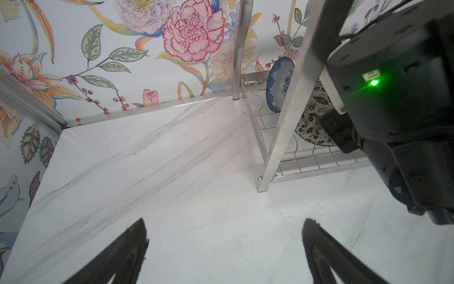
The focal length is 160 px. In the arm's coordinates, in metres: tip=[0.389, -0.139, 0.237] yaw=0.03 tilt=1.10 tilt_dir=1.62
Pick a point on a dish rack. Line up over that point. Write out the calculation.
Dish rack: pixel (282, 153)
Spot straight below the gripper: (228, 251)
Error right in the picture ≈ 0.079 m
Error up in the picture ≈ 0.100 m
Picture right, in the arm's axes = (cos(yaw), sin(yaw)) = (cos(0.03), sin(0.03)) = (1.000, 0.030)
Picture up, in the arm's axes = (-sin(yaw), cos(yaw)) = (-0.030, 1.000)
Move = error right * picture right + error up * picture up = 0.079 * (1.000, 0.030) + 0.100 * (-0.030, 1.000) = (0.076, 0.102) m
Target = tip + move = (0.389, -0.139) + (0.076, 0.102) = (0.465, -0.037) m
Distance to move = sqrt(0.076^2 + 0.102^2) = 0.127 m
Already lined up (within 0.02 m)? 0.127 >= 0.02, so no
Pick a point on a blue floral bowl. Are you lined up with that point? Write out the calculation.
Blue floral bowl: pixel (281, 72)
Spot straight below the gripper: (228, 251)
Error right in the picture ≈ 0.142 m
Error up in the picture ≈ 0.348 m
Picture right, in the arm's axes = (cos(yaw), sin(yaw)) = (cos(0.03), sin(0.03)) = (1.000, 0.030)
Picture up, in the arm's axes = (-sin(yaw), cos(yaw)) = (-0.030, 1.000)
Move = error right * picture right + error up * picture up = 0.142 * (1.000, 0.030) + 0.348 * (-0.030, 1.000) = (0.132, 0.352) m
Target = tip + move = (0.389, -0.139) + (0.132, 0.352) = (0.521, 0.213) m
Distance to move = sqrt(0.132^2 + 0.352^2) = 0.376 m
Lined up (within 0.02 m)? 0.376 >= 0.02, so no
